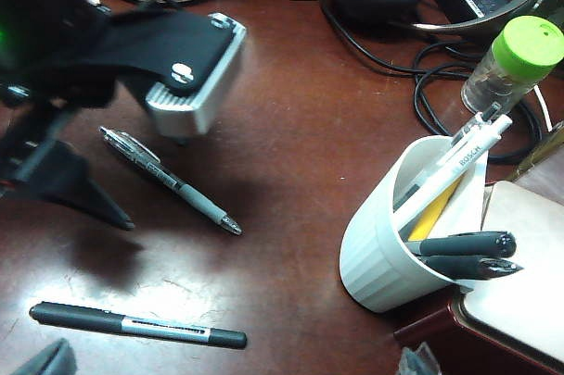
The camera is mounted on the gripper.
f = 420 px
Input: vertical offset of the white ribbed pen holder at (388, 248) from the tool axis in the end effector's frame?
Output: Move 6.7 centimetres down.
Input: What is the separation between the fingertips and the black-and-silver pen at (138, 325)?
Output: Distance is 20.2 centimetres.
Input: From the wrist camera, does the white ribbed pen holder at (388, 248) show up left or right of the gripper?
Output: Right for the white ribbed pen holder at (388, 248).
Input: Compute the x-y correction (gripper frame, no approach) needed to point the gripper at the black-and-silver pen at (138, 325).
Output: It's 8.1 centimetres left and 13.7 centimetres down in the gripper's frame.
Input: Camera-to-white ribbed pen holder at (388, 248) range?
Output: 23.3 centimetres.
